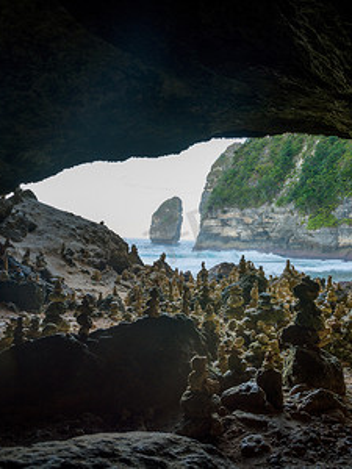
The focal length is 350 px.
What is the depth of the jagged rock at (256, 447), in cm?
339.5
